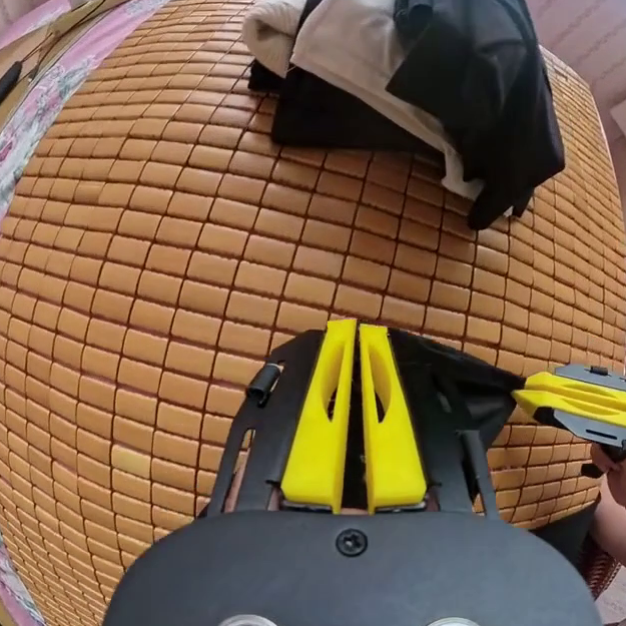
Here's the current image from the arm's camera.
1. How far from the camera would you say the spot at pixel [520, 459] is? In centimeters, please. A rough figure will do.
Depth: 23 cm.
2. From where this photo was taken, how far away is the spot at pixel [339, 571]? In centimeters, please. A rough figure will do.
Somewhere near 4 cm.
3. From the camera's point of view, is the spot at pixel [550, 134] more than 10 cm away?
yes
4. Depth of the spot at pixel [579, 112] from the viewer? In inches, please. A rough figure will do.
Looks like 13 in.
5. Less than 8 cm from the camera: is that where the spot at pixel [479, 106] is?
no
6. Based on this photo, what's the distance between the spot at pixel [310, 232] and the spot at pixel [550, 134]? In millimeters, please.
approx 221 mm
